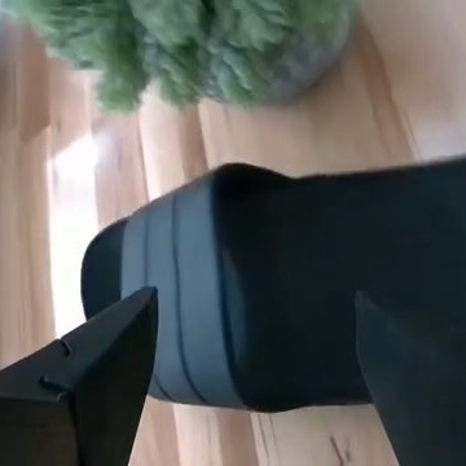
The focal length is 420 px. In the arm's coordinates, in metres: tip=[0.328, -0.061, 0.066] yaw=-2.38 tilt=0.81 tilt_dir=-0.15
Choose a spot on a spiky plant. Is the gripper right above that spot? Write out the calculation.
Spiky plant: pixel (180, 44)
Where the gripper would land: (322, 318)
Offset right in the image ≈ -0.023 m
Offset up in the image ≈ 0.085 m
Image right, in the arm's axes = (cos(yaw), sin(yaw)) = (cos(-2.38), sin(-2.38)) = (-0.724, -0.690)
Image up, in the arm's axes = (-sin(yaw), cos(yaw)) = (0.690, -0.724)
Move = offset right * image right + offset up * image up = -0.023 * (-0.724, -0.690) + 0.085 * (0.690, -0.724) = (0.075, -0.046) m
New position = tip + move = (0.328, -0.061) + (0.075, -0.046) = (0.403, -0.107) m
Length of the move = sqrt(0.075^2 + (-0.046)^2) = 0.088 m
Lined up (within 0.02 m)? 0.088 >= 0.02, so no
